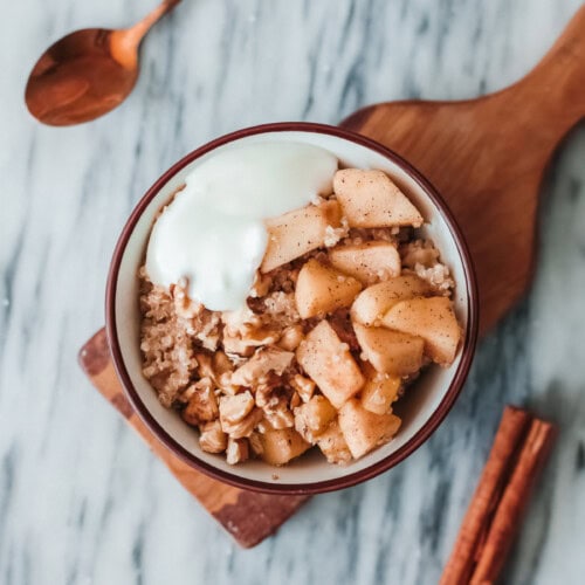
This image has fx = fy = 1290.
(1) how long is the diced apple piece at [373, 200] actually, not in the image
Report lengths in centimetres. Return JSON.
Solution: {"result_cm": 3.2}
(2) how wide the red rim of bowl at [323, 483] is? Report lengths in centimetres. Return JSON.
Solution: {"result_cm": 11.9}
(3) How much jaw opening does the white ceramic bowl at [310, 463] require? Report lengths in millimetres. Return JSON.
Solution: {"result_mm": 120}
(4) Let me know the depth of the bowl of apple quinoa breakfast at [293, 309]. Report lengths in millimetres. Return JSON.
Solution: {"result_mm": 419}
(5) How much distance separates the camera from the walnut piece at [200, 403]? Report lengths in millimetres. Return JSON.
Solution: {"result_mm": 427}
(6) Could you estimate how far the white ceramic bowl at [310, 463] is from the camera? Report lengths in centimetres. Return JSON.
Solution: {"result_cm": 43.1}
